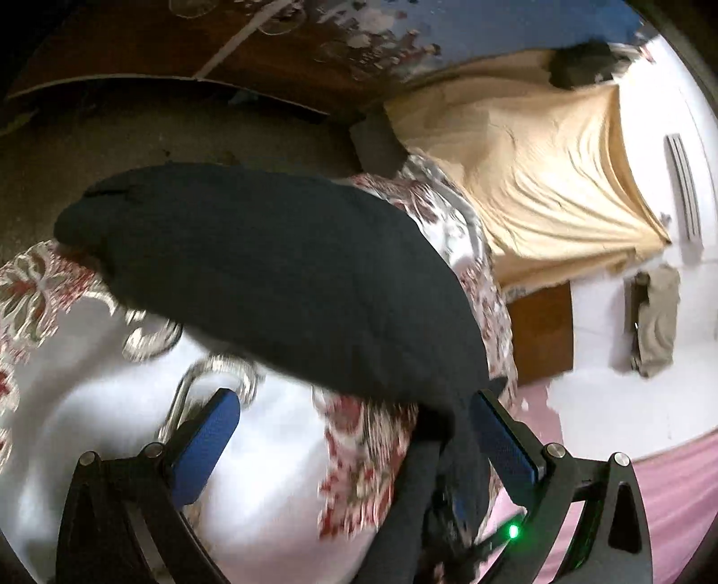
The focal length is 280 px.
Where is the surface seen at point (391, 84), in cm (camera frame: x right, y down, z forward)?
(11.8, -75.0, 66.6)

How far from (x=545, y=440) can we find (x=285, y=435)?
1.782 metres

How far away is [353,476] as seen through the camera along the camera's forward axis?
0.129m

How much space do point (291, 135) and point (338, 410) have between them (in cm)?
95.3

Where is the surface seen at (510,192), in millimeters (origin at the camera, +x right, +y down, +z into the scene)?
(651, -508, 951)

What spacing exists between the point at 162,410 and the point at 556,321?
1.969m

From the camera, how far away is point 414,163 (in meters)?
0.632

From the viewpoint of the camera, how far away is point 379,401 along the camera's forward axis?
167 millimetres

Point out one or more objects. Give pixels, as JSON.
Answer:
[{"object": "jacket", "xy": [278, 278]}, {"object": "bedspread", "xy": [112, 395]}]

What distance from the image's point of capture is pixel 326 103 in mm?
724

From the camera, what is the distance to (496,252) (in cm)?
104.0

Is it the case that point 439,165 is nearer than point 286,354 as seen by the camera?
No

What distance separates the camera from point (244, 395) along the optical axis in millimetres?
101

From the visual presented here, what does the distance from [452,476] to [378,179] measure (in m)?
0.407

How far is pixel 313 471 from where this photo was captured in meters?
0.107

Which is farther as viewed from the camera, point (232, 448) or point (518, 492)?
point (232, 448)

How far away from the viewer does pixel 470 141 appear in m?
0.849

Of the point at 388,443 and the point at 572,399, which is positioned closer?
the point at 388,443
